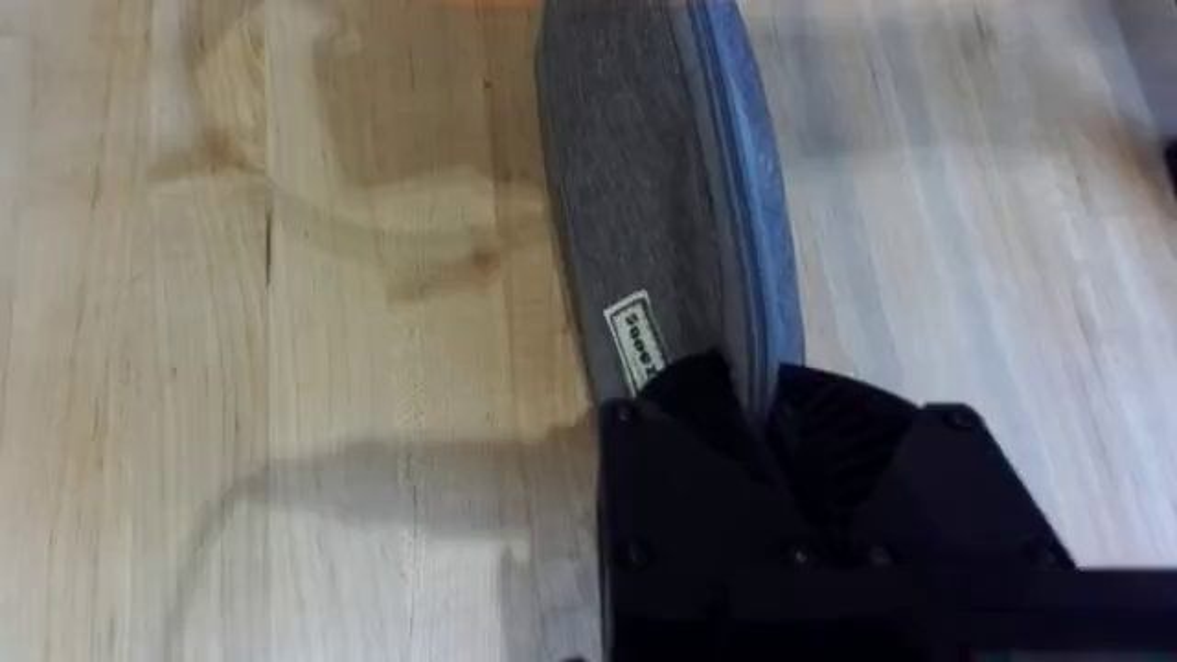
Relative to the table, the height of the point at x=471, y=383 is 0.0 inches.
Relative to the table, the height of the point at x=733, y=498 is 6.6 inches.
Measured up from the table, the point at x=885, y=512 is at 6.8 inches.
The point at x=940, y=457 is 6.6 inches above the table.
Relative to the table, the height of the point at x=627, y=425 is 6.0 inches.
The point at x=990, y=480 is 6.7 inches above the table.
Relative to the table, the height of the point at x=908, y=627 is 7.5 inches.
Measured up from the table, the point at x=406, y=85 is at 0.0 inches.
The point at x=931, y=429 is 6.4 inches above the table.
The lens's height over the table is 10.3 inches.
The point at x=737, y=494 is 6.6 inches above the table.
